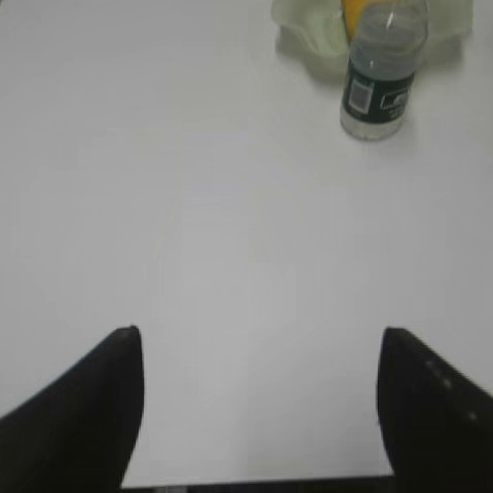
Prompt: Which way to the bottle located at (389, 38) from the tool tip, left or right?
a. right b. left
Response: a

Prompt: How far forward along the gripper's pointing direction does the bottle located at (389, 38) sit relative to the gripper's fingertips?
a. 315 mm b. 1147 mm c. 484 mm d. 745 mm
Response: a

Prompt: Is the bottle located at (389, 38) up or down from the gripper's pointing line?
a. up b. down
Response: a

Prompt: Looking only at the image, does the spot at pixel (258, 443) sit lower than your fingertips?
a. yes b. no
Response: a

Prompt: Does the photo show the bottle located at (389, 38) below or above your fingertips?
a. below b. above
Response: b

